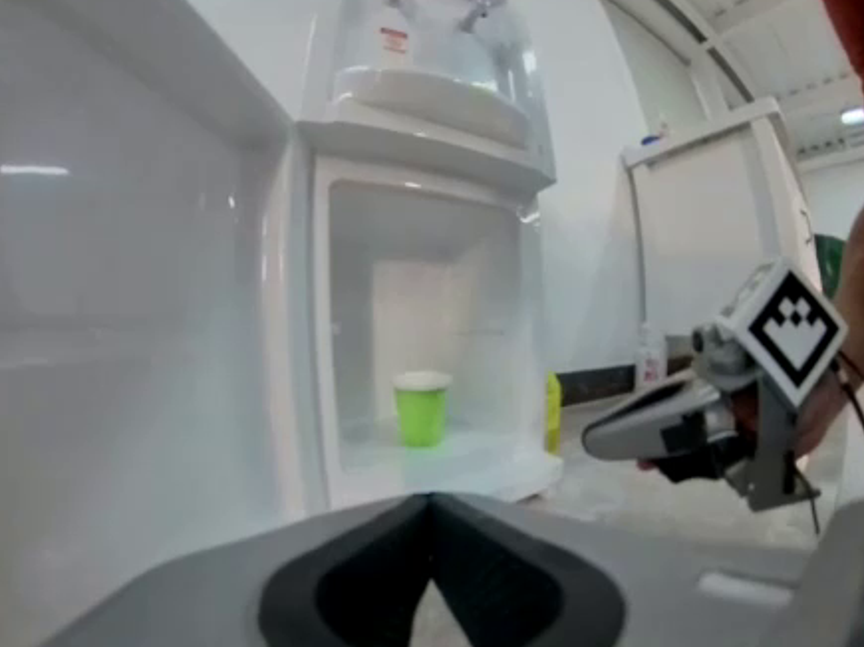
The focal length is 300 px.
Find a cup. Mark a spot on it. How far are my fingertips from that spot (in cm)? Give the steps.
Where the fingertips would meet: pixel (437, 481), depth: about 11.0 cm
Cup: pixel (422, 409), depth: about 32.5 cm
Forward = object depth - fingertip depth = 32.5 - 11.0 = 21.5 cm
Right of the fingertips: about -0.2 cm
Down from the fingertips: about 1.9 cm
Distance = sqrt(forward^2 + right^2 + down^2) = sqrt(21.5^2 + (-0.2)^2 + 1.9^2) = 21.6 cm
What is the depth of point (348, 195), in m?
0.292
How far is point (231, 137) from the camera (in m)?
0.177
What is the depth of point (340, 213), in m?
0.330
